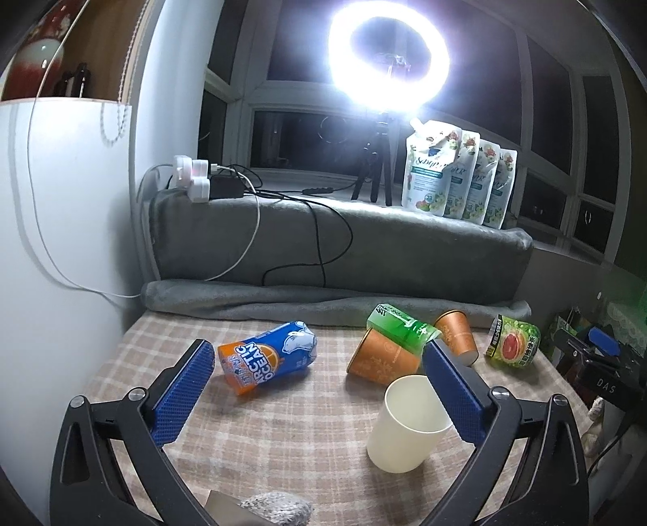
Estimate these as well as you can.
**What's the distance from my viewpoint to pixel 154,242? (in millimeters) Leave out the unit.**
393

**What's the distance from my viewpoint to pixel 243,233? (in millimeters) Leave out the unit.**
402

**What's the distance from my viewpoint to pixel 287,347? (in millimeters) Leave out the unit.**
293

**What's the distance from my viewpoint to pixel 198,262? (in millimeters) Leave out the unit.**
422

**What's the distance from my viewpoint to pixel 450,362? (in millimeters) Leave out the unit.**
81

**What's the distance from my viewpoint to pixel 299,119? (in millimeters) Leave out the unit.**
994

